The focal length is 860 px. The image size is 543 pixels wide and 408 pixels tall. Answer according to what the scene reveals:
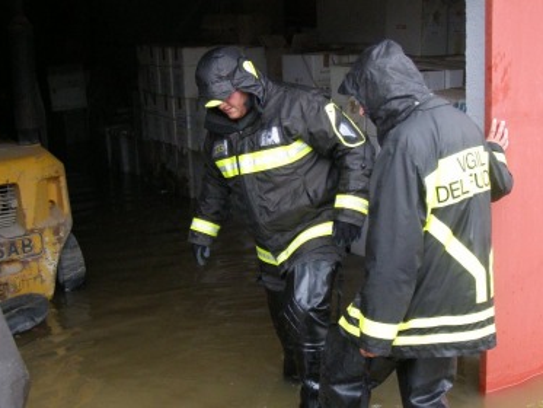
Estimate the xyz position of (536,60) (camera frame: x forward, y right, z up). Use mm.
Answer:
(4025, 1257, 681)

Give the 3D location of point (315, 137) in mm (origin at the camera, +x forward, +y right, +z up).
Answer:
(4046, 206, 313)

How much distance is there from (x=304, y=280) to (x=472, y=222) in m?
1.12

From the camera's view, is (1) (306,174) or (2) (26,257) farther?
(2) (26,257)

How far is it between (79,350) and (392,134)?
297 cm

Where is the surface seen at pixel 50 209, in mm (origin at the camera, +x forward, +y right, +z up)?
(5939, -1512, -35)

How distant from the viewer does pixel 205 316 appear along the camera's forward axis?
5754 mm

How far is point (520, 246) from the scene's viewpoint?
4.23 m

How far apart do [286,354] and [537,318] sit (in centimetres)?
133

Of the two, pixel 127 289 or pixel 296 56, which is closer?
pixel 127 289

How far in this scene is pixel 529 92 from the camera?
4.04 meters

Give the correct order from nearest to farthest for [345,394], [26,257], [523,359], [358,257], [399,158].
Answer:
[399,158] < [345,394] < [523,359] < [26,257] < [358,257]

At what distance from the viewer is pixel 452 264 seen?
3.10 metres

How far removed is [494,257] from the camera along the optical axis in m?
4.14

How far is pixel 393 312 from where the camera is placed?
3.00 meters

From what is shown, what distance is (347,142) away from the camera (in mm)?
4036

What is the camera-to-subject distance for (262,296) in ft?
20.1

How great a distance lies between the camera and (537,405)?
4.21 metres

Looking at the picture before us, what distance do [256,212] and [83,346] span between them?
183 cm

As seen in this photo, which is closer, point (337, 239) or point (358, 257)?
point (337, 239)

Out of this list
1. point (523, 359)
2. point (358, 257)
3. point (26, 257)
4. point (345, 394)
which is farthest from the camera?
point (358, 257)

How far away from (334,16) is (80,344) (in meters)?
4.88

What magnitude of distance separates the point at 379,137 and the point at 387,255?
540 mm
